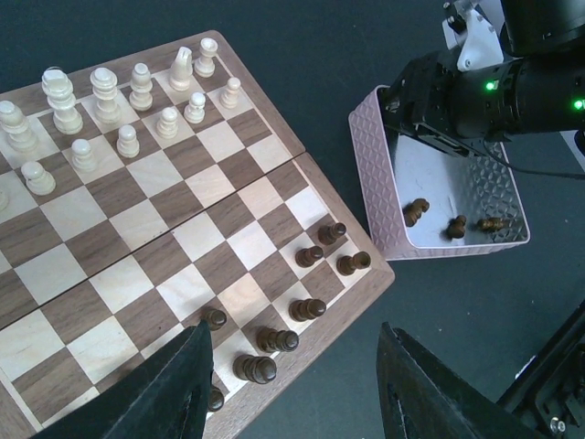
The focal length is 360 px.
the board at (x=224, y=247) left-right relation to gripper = left
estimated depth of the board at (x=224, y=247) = 10.8 inches
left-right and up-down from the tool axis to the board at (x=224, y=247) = left by 2.2 inches, then down by 2.5 inches
